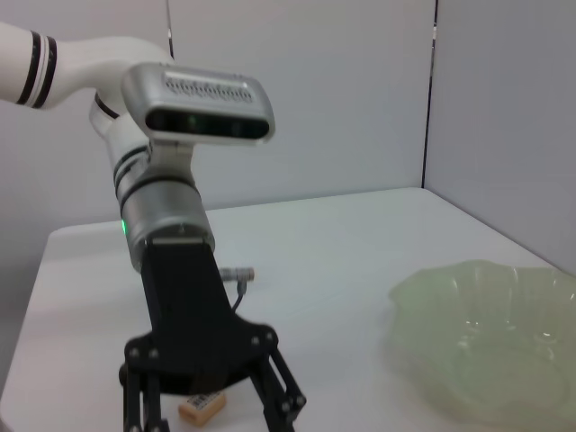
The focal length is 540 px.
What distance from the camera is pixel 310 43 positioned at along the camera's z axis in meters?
0.813

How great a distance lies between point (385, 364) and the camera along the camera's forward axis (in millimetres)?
490

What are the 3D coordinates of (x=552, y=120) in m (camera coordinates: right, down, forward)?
(0.300, -0.113, 0.640)

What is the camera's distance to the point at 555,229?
65.7cm

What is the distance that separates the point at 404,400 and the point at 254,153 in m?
0.504

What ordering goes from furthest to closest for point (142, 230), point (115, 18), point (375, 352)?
point (115, 18), point (375, 352), point (142, 230)

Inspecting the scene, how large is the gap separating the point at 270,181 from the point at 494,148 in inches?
13.40

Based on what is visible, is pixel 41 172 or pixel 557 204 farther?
pixel 41 172

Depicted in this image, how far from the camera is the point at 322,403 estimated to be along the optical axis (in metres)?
0.444

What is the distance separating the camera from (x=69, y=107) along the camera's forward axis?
764 mm

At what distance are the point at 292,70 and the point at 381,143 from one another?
195 millimetres

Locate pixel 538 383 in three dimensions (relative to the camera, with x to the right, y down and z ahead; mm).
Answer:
(205, 140, 462)

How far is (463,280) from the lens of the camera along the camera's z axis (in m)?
0.538

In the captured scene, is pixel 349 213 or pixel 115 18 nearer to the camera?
pixel 115 18

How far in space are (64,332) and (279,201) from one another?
0.430 meters

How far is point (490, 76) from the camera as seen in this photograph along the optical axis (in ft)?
2.419

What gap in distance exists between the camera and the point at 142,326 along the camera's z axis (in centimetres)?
55.4

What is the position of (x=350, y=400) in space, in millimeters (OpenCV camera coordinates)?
(46, 149, 448)

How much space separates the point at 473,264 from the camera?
545 mm

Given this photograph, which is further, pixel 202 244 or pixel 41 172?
pixel 41 172

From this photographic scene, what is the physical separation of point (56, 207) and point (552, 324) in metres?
0.668

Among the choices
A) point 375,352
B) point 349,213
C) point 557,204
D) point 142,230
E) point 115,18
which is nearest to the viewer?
point 142,230

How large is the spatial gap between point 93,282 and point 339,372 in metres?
0.326
